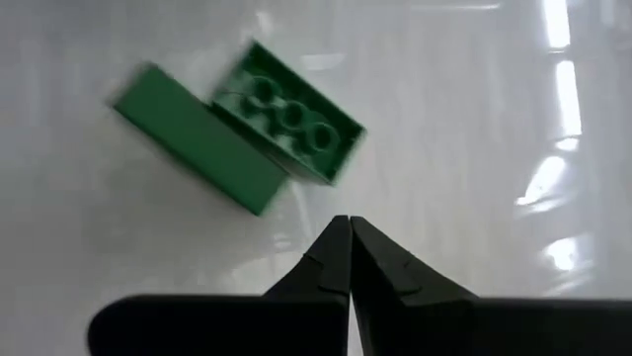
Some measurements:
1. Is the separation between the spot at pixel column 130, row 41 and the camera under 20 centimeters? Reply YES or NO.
YES
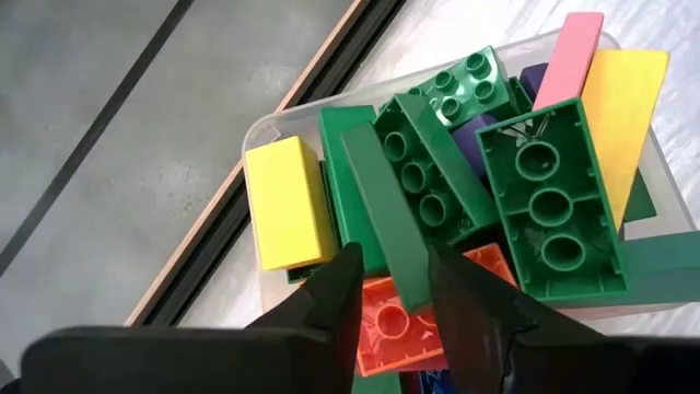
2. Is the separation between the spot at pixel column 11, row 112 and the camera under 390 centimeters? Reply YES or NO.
YES
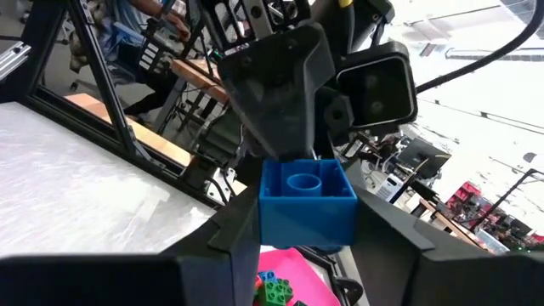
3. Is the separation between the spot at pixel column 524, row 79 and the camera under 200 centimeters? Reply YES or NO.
NO
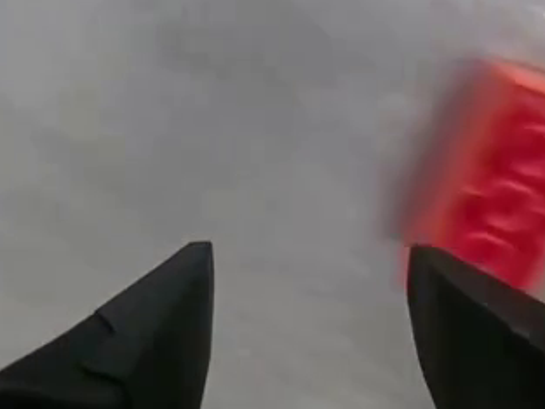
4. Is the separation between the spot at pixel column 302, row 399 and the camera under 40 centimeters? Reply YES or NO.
YES
